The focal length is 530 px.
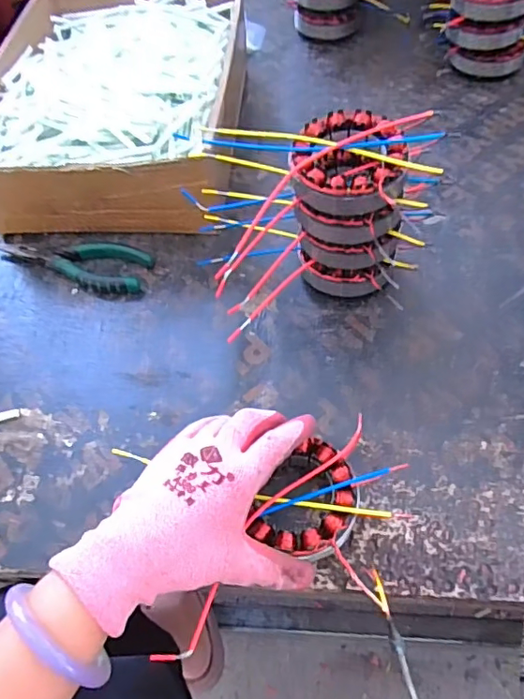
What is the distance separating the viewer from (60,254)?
1.720 feet

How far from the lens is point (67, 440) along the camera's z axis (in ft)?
1.39

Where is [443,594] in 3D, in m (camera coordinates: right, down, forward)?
(0.119, 0.161, 0.334)

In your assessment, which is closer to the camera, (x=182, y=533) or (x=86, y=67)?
(x=182, y=533)

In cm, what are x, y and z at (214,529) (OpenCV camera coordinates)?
(-2.7, 10.2, 29.2)

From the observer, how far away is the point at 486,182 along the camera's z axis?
1.832 ft

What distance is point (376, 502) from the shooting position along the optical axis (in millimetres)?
373

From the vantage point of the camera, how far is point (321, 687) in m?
0.77

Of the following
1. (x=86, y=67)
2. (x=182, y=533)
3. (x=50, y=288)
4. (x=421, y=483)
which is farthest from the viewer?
(x=86, y=67)

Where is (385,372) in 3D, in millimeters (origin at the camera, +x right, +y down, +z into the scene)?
(102, 20, 436)

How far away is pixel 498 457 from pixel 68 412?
33.9 centimetres

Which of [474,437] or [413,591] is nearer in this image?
[413,591]

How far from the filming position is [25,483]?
404 mm

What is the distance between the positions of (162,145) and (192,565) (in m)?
0.38

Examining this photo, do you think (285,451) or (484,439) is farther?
(484,439)

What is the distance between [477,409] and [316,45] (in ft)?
1.82

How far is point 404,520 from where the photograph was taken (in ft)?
1.19

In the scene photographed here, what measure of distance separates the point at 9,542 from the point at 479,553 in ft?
1.09

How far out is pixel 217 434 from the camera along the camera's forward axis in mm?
335

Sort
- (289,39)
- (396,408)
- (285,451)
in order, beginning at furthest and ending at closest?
(289,39), (396,408), (285,451)

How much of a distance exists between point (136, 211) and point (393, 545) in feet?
1.24

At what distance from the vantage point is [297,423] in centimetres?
34.8

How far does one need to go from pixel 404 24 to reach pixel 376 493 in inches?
25.80
